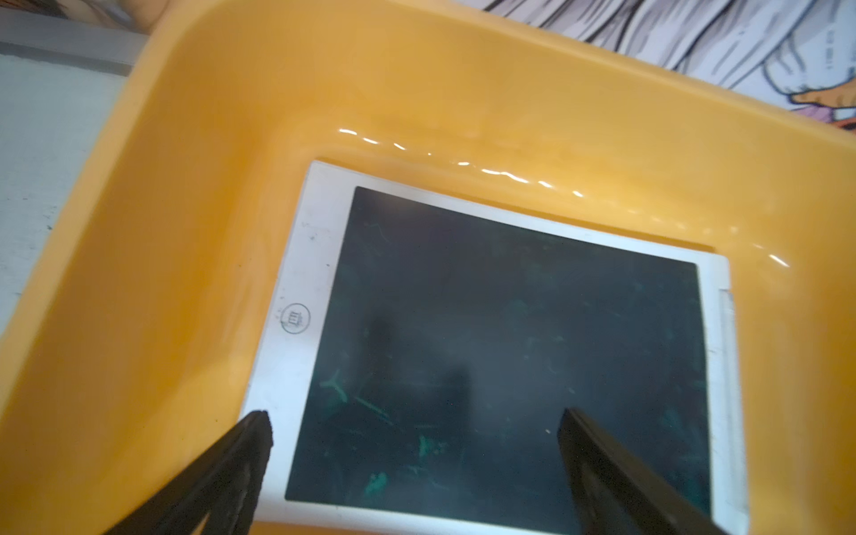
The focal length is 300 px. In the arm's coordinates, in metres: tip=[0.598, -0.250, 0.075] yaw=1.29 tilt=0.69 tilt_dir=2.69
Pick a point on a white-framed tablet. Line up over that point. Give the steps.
White-framed tablet: pixel (456, 318)
Spot straight below the gripper: (405, 394)
Error right in the picture ~ 0.027 m
Error up in the picture ~ 0.034 m
Picture right, in the arm's axes = (cos(yaw), sin(yaw)) = (cos(1.29), sin(1.29)) = (0.277, 0.961)
Picture up, in the arm's axes = (-sin(yaw), cos(yaw)) = (-0.961, 0.277)
Move = error right * picture right + error up * picture up = 0.027 * (0.277, 0.961) + 0.034 * (-0.961, 0.277) = (-0.025, 0.035) m
Goal = tip + move = (0.598, -0.250) + (-0.025, 0.035) = (0.573, -0.215) m
Length of the move = sqrt((-0.025)**2 + 0.035**2) = 0.043 m
Lined up already (within 0.02 m)? 0.043 >= 0.02, so no
